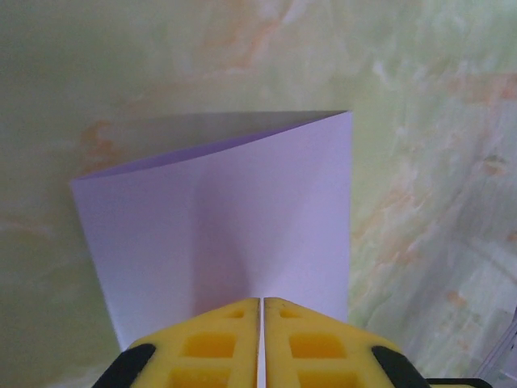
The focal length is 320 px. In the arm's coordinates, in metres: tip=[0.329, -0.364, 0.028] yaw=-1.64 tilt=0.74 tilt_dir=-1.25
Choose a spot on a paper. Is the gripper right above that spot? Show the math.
Paper: pixel (198, 229)
Going straight down, the gripper lands at: (258, 290)
Gap right in the image ≈ -0.019 m
Gap up in the image ≈ 0.024 m
Image right, in the arm's axes = (cos(yaw), sin(yaw)) = (cos(-1.64), sin(-1.64)) = (-0.069, -0.998)
Image up, in the arm's axes = (-sin(yaw), cos(yaw)) = (0.998, -0.069)
Move = gap right * image right + gap up * image up = -0.019 * (-0.069, -0.998) + 0.024 * (0.998, -0.069) = (0.025, 0.017) m
New position = tip + move = (0.329, -0.364) + (0.025, 0.017) = (0.354, -0.347) m
Length of the move = sqrt(0.025^2 + 0.017^2) = 0.030 m
Lined up (within 0.02 m)? 0.030 >= 0.02, so no
